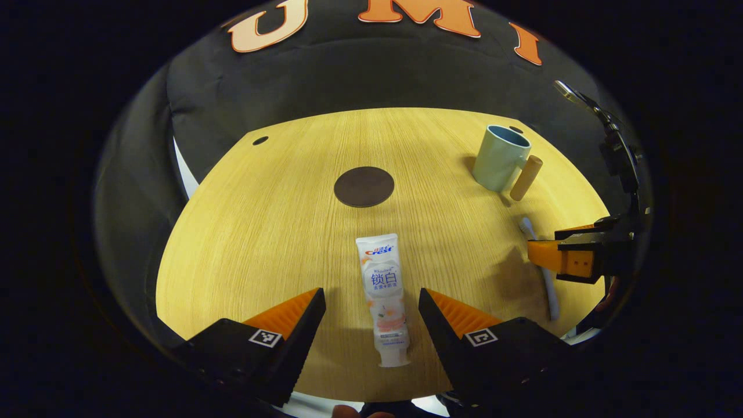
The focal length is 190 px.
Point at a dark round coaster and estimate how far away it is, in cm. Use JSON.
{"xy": [364, 184], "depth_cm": 28.6}
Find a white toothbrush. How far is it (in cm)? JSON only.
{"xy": [525, 224], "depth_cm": 19.5}
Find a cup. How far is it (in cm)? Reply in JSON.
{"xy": [504, 157], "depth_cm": 19.5}
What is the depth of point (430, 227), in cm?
22.5
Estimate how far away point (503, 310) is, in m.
0.140
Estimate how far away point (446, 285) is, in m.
0.173
